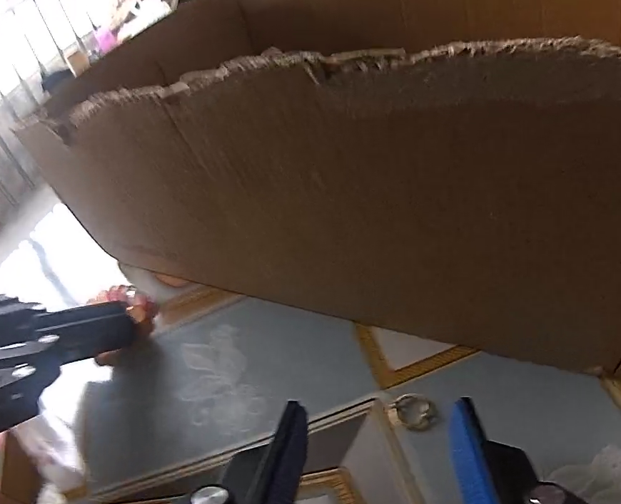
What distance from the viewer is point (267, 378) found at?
0.557ft

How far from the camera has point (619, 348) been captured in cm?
10.6

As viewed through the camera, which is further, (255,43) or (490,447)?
(255,43)

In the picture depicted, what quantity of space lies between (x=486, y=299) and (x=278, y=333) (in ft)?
0.305

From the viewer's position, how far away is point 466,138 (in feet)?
0.279

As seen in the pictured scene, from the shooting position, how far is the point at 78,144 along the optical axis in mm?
170

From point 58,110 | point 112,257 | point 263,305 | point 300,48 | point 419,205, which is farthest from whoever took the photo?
point 300,48

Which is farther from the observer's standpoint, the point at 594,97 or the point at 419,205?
the point at 419,205

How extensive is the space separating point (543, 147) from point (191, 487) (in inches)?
6.26

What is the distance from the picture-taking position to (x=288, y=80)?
96 millimetres

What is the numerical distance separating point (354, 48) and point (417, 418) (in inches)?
10.99

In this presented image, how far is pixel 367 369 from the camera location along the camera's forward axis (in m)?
0.157

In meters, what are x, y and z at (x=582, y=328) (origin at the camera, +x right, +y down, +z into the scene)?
(0.078, 0.021, 0.108)

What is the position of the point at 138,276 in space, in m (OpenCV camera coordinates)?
(-0.105, 0.012, 0.252)

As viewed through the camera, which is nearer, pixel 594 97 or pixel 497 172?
pixel 594 97

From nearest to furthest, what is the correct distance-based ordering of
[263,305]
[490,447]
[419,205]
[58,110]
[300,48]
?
[490,447]
[419,205]
[263,305]
[58,110]
[300,48]

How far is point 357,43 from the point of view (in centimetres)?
30.9

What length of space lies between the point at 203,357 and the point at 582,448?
0.156 metres

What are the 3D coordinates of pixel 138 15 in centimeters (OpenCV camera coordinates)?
(-79.2, -105.4, 163.8)

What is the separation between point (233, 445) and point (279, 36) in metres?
0.313

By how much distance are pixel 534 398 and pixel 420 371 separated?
0.042m

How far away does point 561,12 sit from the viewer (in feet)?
0.693

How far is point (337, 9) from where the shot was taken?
11.69 inches
